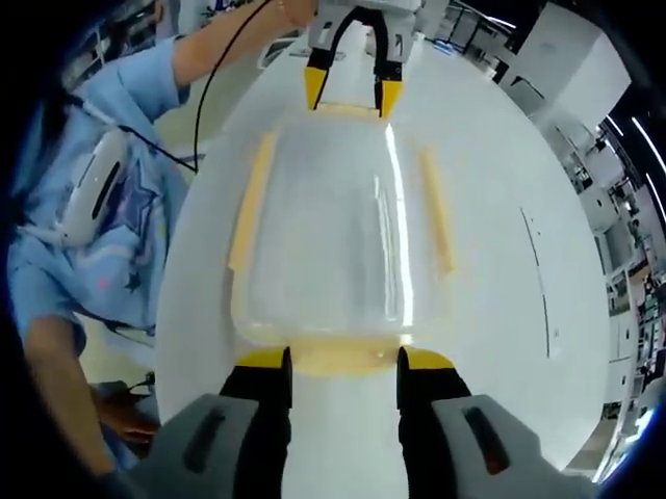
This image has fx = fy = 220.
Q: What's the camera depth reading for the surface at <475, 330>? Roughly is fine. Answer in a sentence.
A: I'd estimate 23 cm.
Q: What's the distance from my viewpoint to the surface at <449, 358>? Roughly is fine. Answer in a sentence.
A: It's 21 cm away.
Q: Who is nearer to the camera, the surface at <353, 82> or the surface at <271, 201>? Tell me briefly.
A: Going with the surface at <271, 201>.
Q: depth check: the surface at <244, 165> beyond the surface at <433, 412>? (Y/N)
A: Y
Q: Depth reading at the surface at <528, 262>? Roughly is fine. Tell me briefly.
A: Maybe 28 cm.
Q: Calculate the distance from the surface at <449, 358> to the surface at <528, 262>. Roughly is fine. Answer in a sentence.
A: They're about 24 cm apart.
